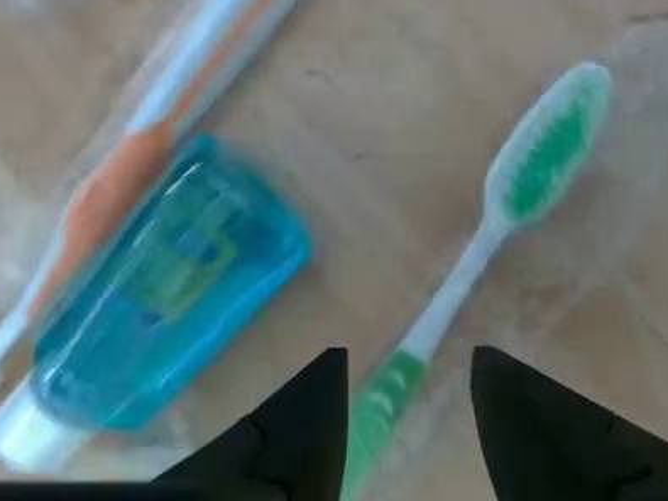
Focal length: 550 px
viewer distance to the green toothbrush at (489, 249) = 0.118 m
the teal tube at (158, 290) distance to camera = 0.128 m
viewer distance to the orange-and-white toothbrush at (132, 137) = 0.135 m
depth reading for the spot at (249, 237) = 0.125 m
